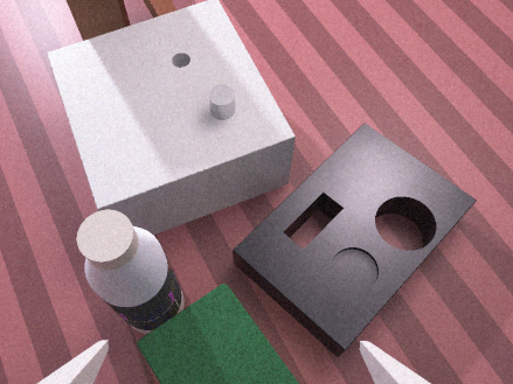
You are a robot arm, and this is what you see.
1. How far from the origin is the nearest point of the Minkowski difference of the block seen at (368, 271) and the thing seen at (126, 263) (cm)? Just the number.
4.7
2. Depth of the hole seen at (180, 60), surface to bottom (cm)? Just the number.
1.4
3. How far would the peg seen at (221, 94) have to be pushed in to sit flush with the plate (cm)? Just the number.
1.7
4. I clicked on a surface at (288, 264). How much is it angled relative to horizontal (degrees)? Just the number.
0
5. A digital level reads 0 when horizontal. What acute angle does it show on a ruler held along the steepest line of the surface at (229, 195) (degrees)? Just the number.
90
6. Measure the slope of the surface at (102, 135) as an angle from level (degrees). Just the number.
0
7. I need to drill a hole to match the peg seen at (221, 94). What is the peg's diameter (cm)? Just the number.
1.9
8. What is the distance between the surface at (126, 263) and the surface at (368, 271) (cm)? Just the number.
18.5
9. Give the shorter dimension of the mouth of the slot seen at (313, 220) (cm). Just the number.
2.1
